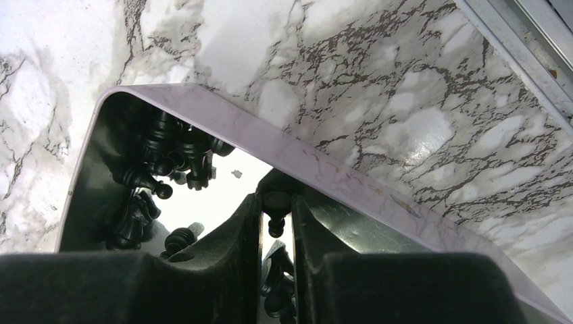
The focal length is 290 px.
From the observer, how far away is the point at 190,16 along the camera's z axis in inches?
5.34

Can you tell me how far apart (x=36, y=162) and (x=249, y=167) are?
130 millimetres

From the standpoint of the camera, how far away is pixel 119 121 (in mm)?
118

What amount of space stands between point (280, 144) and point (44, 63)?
5.36 inches

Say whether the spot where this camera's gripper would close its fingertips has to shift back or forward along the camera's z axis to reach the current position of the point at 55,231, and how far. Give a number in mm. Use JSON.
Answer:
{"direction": "forward", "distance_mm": 34}

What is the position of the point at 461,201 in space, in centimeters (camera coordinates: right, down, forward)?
(8.5, 1.8, 14.2)

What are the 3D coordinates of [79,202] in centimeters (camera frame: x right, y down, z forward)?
(-8.6, 1.6, 11.9)

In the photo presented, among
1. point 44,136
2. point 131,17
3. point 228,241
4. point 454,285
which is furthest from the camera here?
point 44,136

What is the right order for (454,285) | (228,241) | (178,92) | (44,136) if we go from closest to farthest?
(454,285), (228,241), (178,92), (44,136)

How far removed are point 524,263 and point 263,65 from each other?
0.536 feet

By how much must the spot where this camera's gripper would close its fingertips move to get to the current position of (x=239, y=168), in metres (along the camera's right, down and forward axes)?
(-0.020, -0.016, 0.003)

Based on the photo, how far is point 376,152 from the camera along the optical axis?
0.141 m

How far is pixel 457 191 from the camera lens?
141 millimetres

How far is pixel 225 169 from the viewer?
0.153m

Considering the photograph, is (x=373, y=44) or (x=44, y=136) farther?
(x=44, y=136)

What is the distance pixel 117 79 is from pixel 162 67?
0.087 ft

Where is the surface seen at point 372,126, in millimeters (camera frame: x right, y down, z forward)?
(40, -18, 138)

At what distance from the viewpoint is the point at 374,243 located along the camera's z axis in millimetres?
152

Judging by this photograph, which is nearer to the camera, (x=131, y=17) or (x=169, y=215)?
(x=131, y=17)

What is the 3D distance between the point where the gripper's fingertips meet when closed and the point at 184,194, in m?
0.053

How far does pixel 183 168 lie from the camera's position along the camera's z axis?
0.148m

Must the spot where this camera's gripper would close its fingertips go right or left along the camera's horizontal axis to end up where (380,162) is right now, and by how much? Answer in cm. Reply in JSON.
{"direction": "right", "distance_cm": 5.0}

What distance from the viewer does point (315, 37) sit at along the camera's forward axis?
13.1cm

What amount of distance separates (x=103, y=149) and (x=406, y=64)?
13.3 cm

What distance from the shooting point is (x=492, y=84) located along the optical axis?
0.413 feet

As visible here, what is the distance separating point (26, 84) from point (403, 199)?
20.7 cm

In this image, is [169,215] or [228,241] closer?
[228,241]
